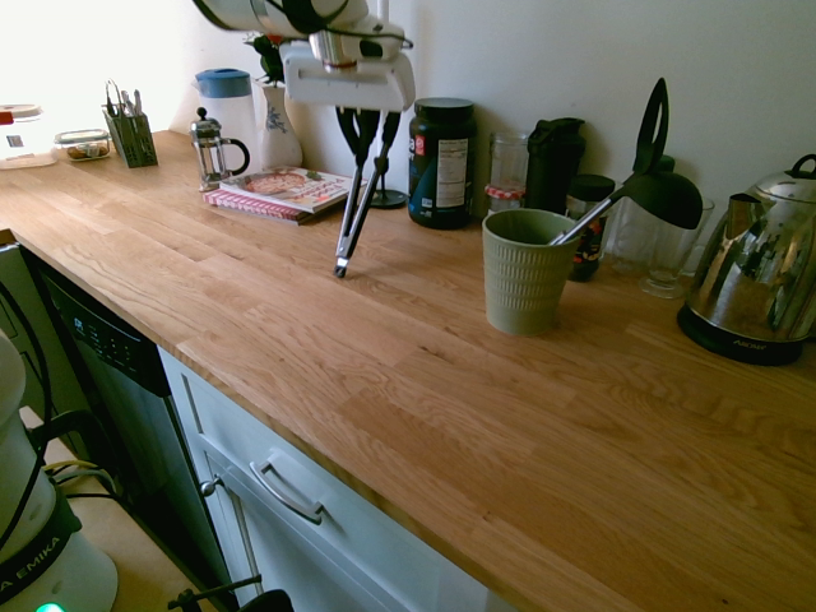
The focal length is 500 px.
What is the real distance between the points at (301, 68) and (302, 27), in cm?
16.7
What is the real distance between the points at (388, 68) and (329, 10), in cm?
11.9
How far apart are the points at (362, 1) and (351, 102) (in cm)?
13.5
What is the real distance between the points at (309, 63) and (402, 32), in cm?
14.3
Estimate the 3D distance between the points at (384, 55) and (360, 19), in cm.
5.3
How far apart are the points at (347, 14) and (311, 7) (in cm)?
9.3
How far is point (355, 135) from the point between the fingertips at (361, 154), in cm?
4.1
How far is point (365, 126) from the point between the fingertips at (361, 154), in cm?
5.9
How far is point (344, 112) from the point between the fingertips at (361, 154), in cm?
7.8
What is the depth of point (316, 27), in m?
0.576
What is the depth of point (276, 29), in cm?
58.1
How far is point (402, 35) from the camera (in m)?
0.663
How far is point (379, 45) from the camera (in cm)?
64.2
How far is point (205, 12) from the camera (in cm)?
59.9
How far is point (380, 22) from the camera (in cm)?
66.5
